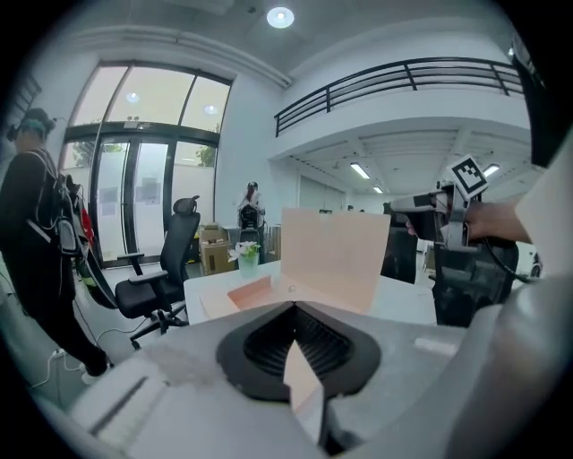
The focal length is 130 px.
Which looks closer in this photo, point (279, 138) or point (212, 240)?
point (212, 240)

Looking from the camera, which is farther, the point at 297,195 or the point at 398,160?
the point at 297,195

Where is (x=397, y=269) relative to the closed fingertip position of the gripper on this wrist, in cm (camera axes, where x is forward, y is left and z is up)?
(74.8, -82.3, -22.4)

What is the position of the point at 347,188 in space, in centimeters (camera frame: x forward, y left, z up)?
(546.4, -252.5, 195.3)

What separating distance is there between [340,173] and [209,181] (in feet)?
12.886

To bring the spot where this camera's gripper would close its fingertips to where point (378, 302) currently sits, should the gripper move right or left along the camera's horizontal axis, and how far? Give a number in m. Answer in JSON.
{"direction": "right", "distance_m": 0.273}

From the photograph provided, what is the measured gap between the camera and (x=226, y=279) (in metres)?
0.467

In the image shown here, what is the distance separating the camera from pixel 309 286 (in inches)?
16.98

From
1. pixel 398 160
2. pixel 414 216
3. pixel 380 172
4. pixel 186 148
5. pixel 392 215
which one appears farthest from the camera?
pixel 380 172

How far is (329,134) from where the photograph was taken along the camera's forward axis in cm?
183.7

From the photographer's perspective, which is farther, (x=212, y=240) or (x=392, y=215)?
(x=212, y=240)

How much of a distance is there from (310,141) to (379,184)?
350.8 centimetres

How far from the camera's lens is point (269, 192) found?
126.01 inches

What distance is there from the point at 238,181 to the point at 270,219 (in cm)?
118.4

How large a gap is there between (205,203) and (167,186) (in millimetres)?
812

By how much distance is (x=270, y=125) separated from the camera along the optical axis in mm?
2835

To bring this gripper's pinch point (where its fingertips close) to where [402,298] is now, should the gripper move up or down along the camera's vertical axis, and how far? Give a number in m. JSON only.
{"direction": "down", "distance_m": 0.171}

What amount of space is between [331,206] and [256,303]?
17.378ft

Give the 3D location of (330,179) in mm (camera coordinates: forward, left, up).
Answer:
(4685, -1512, 1989)

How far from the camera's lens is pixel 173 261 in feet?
2.720

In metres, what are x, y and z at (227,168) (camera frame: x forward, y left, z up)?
(2.497, 1.289, 1.338)

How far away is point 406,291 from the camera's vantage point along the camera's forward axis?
38.9cm

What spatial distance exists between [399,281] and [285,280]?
49.0 centimetres

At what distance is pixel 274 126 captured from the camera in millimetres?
2894

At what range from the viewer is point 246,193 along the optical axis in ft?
6.580

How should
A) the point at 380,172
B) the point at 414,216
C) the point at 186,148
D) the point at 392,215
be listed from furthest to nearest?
1. the point at 380,172
2. the point at 186,148
3. the point at 392,215
4. the point at 414,216

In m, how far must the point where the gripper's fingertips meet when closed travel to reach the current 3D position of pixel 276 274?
0.444
